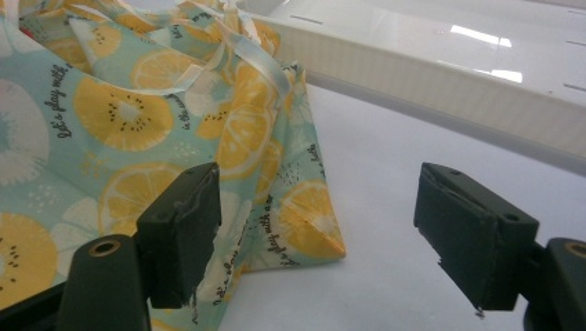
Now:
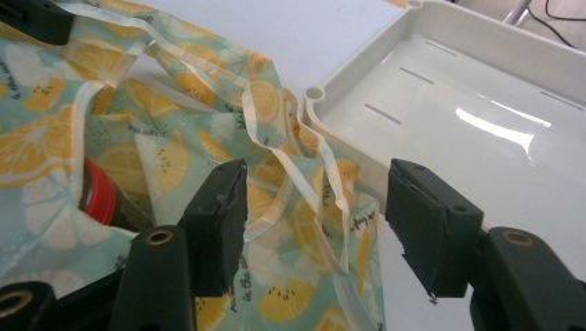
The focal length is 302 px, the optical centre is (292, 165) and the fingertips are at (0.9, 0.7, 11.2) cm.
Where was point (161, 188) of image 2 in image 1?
[97, 54]
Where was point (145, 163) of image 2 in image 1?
[81, 37]
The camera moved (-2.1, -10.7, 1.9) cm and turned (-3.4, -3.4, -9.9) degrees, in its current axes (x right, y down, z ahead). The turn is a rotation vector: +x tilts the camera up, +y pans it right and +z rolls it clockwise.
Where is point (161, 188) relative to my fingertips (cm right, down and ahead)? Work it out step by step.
Match in image 1: (97, 54)
Lens distortion: small
With the camera's turn undone = (97, 54) rotated by (3.4, 3.4, 9.9) degrees = (140, 7)
Parallax in y = 7 − 188 = -181 px
Pixels from centre = 7 − 165 = -158 px
Depth = (focal length × move down − pixels from centre × move ahead) ÷ parallax = (302 × (-10.7) − (-158) × 1.9) ÷ (-181) = (-3231.4 − (-300.2)) ÷ (-181) = -2931.2 ÷ (-181) = 16.2 cm
Right of the camera = (x − centre x) × depth ÷ focal length = (161 − 292) × 16.2 ÷ 302 = -7.0 cm
Down from the camera = (y − centre y) × depth ÷ focal length = (188 − 165) × 16.2 ÷ 302 = 1.2 cm
Offset = (right, down, depth) − fingertips = (-7.0, 1.2, 16.2) − (0.9, 0.7, 11.2) = (-7.9, 0.5, 5.0) cm
Would the fingertips close on that exact spot? no
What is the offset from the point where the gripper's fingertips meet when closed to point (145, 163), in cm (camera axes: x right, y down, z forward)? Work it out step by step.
Match in image 1: (81, 37)
Lens distortion: small
With the camera's turn undone = (81, 37) rotated by (3.4, 3.4, 9.9) degrees = (127, -13)
Parallax in y = -13 − 163 = -176 px
Pixels from centre = -13 − 165 = -178 px
Depth = (focal length × move down − pixels from centre × move ahead) ÷ parallax = (302 × (-10.7) − (-178) × 1.9) ÷ (-176) = (-3231.4 − (-338.2)) ÷ (-176) = -2893.2 ÷ (-176) = 16.4 cm
Right of the camera = (x − centre x) × depth ÷ focal length = (145 − 292) × 16.4 ÷ 302 = -8.0 cm
Down from the camera = (y − centre y) × depth ÷ focal length = (163 − 165) × 16.4 ÷ 302 = -0.1 cm
Offset = (right, down, depth) − fingertips = (-8.0, -0.1, 16.4) − (0.9, 0.7, 11.2) = (-8.9, -0.8, 5.2) cm
Would the fingertips close on that exact spot? no
